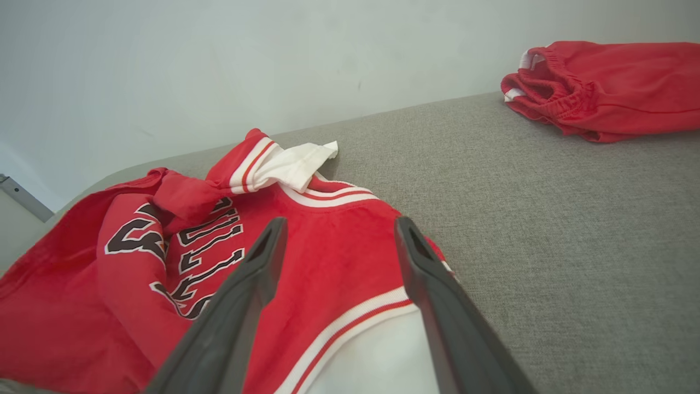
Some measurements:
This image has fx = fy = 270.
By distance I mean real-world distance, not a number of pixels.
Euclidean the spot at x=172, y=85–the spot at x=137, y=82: 8.7 cm
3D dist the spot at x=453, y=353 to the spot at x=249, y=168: 19.6 cm
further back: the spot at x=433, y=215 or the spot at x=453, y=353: the spot at x=433, y=215
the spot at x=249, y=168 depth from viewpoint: 21.6 cm
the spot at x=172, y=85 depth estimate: 54.5 cm
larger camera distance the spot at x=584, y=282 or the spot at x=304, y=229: the spot at x=304, y=229
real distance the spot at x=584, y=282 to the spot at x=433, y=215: 8.9 cm
